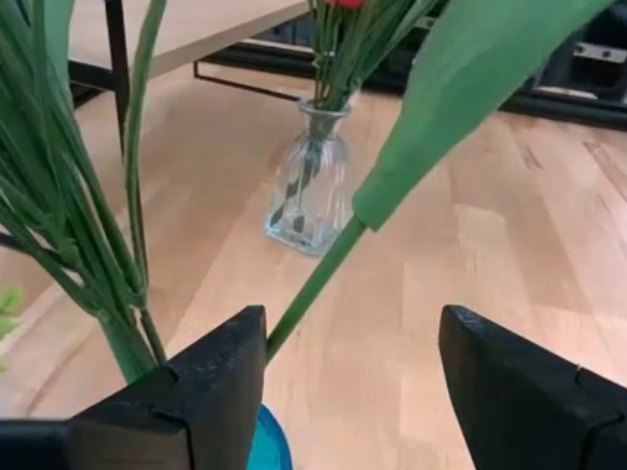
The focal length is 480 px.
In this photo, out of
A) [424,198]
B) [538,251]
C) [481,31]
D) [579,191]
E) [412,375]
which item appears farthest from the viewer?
[579,191]

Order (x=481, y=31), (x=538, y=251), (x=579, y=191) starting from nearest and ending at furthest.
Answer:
(x=481, y=31) < (x=538, y=251) < (x=579, y=191)

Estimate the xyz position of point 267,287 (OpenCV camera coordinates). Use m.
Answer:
(-0.033, 0.038, 0.339)

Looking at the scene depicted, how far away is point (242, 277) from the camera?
1.129 ft

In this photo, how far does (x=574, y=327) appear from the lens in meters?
0.345

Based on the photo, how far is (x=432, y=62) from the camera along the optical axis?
7.4cm

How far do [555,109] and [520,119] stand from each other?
57 millimetres

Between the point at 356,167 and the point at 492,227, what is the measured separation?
0.497 feet

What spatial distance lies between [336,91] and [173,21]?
13.1 cm

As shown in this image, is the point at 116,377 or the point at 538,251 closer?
the point at 116,377

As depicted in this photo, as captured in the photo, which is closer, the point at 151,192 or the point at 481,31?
the point at 481,31

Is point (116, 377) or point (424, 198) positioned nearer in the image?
point (116, 377)

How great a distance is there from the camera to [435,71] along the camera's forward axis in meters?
0.074

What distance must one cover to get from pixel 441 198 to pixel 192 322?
285 mm

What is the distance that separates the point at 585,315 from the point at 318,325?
0.670 ft

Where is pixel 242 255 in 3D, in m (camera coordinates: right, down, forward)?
(-0.055, 0.016, 0.365)

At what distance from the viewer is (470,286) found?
36.9cm

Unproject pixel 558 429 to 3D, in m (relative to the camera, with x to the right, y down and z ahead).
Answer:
(0.033, 0.026, 0.063)

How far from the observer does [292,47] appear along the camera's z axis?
2.642 feet

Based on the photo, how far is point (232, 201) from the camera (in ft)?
1.401

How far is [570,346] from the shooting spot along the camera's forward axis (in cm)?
32.8

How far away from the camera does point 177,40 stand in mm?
296

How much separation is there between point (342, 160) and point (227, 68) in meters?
0.458
